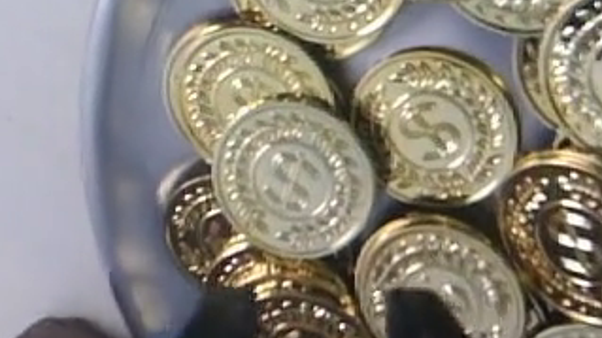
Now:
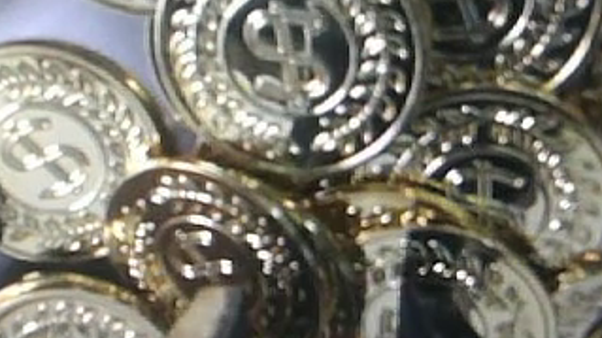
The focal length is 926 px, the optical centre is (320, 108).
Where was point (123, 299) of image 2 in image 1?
[479, 237]
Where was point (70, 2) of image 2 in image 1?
[460, 22]
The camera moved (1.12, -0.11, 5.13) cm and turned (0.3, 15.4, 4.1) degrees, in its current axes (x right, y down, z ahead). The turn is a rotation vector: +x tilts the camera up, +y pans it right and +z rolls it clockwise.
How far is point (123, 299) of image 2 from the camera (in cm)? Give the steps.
Match in image 1: (479, 237)
Lens distortion: small
With the camera's turn undone = (479, 237) rotated by (-0.3, -15.4, -4.1) degrees = (237, 238)
Parallax in x = 237 − 123 = 114 px
Pixels from centre = 237 − 320 = -83 px
Depth = (focal length × move right − pixels from centre × move ahead) / parallax = (926 × 1.12 − (-83) × 5.13) / 114 = (1037.12 − (-425.79)) / 114 = 1462.91 / 114 = 12.8 cm
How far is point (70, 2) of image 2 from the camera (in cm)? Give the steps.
Match in image 1: (460, 22)
Lens distortion: small
With the camera's turn undone = (460, 22) rotated by (-0.3, -15.4, -4.1) degrees = (203, 26)
Parallax in x = 203 − 70 = 133 px
Pixels from centre = 203 − 320 = -117 px
Depth = (focal length × move right − pixels from centre × move ahead) / parallax = (926 × 1.12 − (-117) × 5.13) / 133 = (1037.12 − (-600.21)) / 133 = 1637.33 / 133 = 12.3 cm
